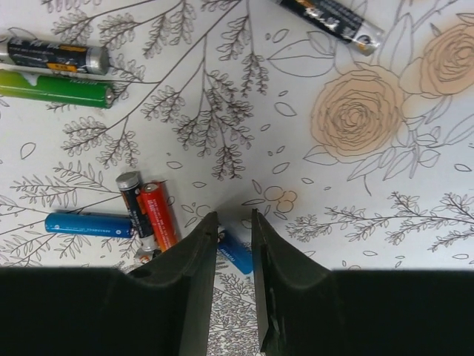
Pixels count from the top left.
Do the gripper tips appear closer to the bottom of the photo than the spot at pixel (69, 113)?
Yes.
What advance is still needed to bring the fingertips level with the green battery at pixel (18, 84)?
1.8 centimetres.
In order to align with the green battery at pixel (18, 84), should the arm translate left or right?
Left.
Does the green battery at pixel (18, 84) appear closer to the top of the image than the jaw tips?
Yes.
